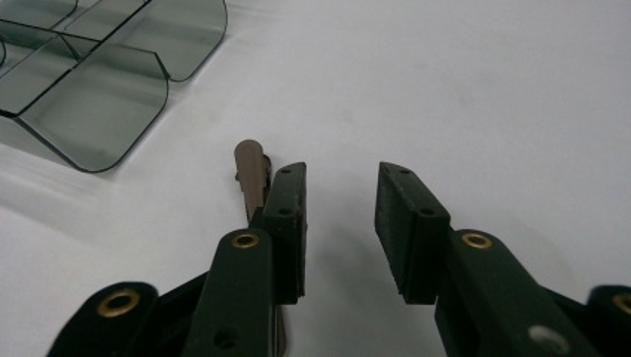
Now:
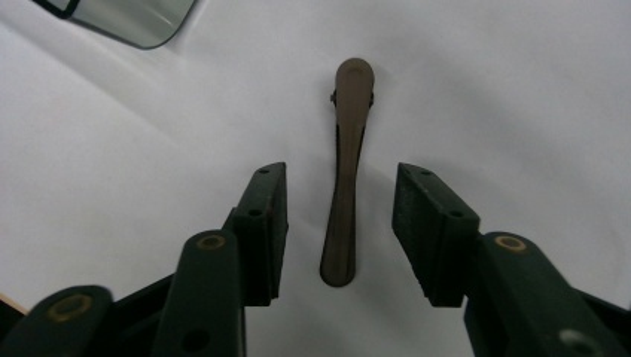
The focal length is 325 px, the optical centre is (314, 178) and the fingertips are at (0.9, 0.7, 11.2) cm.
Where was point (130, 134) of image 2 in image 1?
[49, 254]
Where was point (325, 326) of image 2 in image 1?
out of view
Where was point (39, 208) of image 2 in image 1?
out of view
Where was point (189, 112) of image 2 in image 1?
[115, 222]
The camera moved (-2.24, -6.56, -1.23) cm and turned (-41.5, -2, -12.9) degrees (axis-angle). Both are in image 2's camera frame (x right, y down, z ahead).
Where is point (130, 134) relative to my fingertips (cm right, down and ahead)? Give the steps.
In image 1: (49, 254)
Lens distortion: small
Corrected for the turn = (49, 254) rotated by (41.5, 2, 12.9) degrees = (40, -69)
Parallax in y = -69 - 134 = -203 px
Pixels from centre = -69 - 178 = -247 px
Depth = (focal length * move down - pixels from centre * move ahead) / parallax = (325 * (-6.56) - (-247) * (-1.23)) / (-203) = (-2132 - 303.81) / (-203) = -2435.81 / (-203) = 12.0 cm
Right of the camera = (x - centre x) * depth / focal length = (130 - 314) * 12.0 / 325 = -6.8 cm
Down from the camera = (y - centre y) * depth / focal length = (134 - 178) * 12.0 / 325 = -1.6 cm
From the fingertips = (right, down, depth) - fingertips = (-6.8, -1.6, 12.0) - (0.9, 0.7, 11.2) = (-7.7, -2.3, 0.8) cm
Between the fingers? no
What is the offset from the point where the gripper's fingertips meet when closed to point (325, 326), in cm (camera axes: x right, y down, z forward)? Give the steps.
In image 1: out of view, so can't triangulate
Depth by eye: about 12.8 cm
Right of the camera = (x - centre x) * depth / focal length = (325 - 314) * 12.8 / 325 = 0.4 cm
Down from the camera = (y - centre y) * depth / focal length = (326 - 178) * 12.8 / 325 = 5.8 cm
From the fingertips = (right, down, depth) - fingertips = (0.4, 5.8, 12.8) - (0.9, 0.7, 11.2) = (-0.5, 5.1, 1.6) cm
Between the fingers? no
